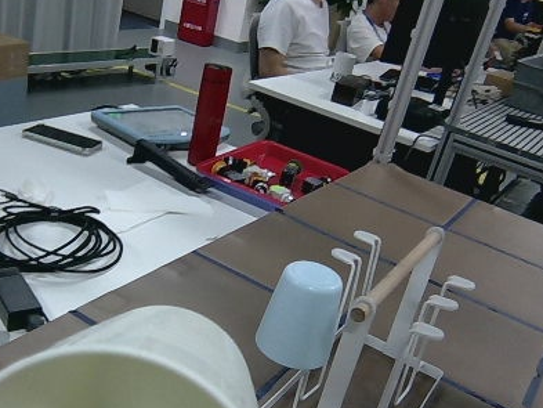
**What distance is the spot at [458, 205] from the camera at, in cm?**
about 137.2 centimetres

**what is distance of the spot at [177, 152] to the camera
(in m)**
about 1.448 metres

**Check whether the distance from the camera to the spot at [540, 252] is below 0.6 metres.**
no

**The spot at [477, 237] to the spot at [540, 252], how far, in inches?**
about 4.7 inches

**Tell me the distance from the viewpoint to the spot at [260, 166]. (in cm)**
about 150.9 centimetres

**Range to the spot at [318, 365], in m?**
about 0.620 metres

